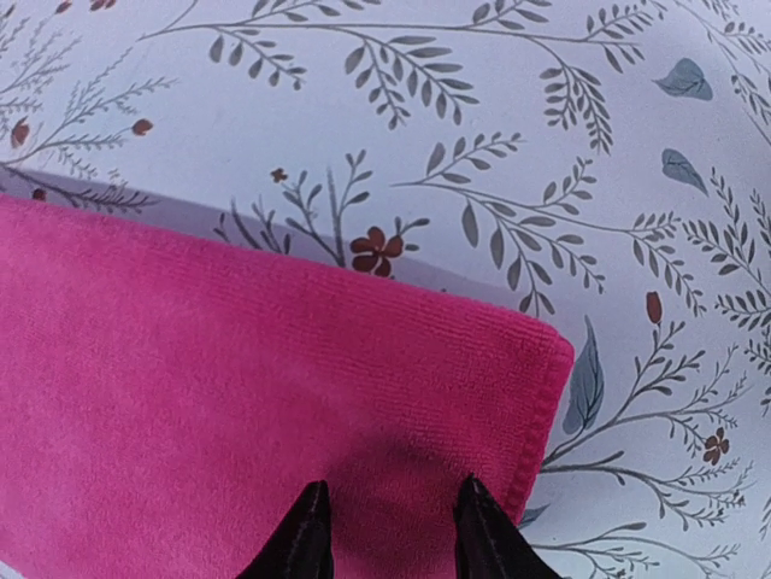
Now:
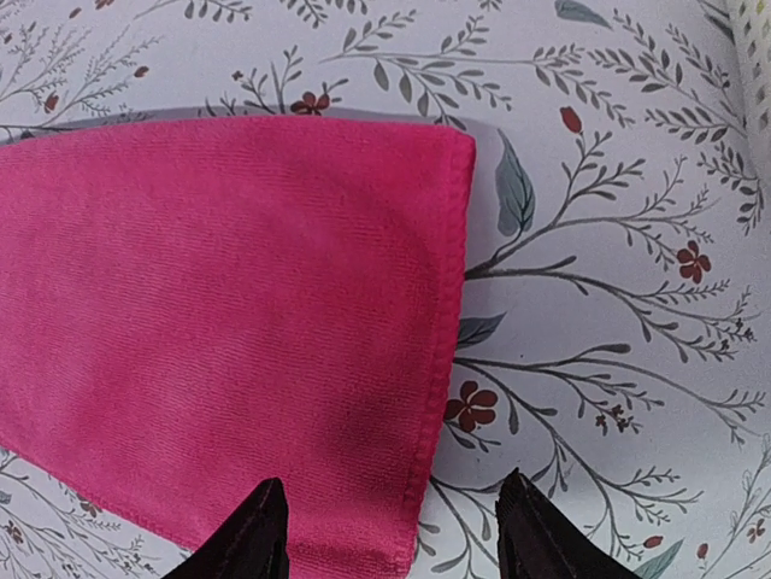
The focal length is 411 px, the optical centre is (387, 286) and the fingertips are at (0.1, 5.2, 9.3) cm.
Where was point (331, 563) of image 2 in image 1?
out of view
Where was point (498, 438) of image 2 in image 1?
out of view
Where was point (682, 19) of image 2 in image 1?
[763, 185]
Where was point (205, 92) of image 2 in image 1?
[231, 188]
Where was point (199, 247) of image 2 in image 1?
[226, 422]
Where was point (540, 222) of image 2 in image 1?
[602, 419]
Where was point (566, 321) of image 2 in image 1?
[599, 508]
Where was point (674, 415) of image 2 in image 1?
[664, 571]
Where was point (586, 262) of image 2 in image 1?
[630, 455]
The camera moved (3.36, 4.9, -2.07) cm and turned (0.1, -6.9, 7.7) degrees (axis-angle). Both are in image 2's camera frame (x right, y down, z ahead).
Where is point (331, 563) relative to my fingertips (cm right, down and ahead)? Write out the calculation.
Same point in image 1: out of view, so can't triangulate
Depth ≈ 11.4 cm
Right of the camera ≈ -1.9 cm
Down from the camera ≈ 9.2 cm
From the fingertips = (right, down, depth) − fingertips = (-1.9, 9.2, 11.4) − (0.1, 5.2, 9.3) = (-2.0, 4.0, 2.1) cm
Between the fingers? no
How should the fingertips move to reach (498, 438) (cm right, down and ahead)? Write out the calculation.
Same point in image 1: out of view, so can't triangulate
Depth ≈ 11.6 cm
Right of the camera ≈ 3.3 cm
Down from the camera ≈ 4.6 cm
From the fingertips = (right, down, depth) − fingertips = (3.3, 4.6, 11.6) − (0.1, 5.2, 9.3) = (3.2, -0.6, 2.3) cm
Between the fingers? no
